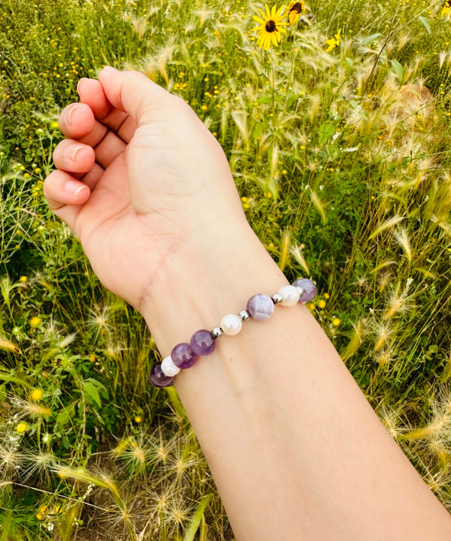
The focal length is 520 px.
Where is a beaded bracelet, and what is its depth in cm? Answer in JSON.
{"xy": [230, 328], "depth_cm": 18.7}
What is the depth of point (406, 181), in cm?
28.0
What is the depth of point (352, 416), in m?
0.176
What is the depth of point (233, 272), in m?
0.201
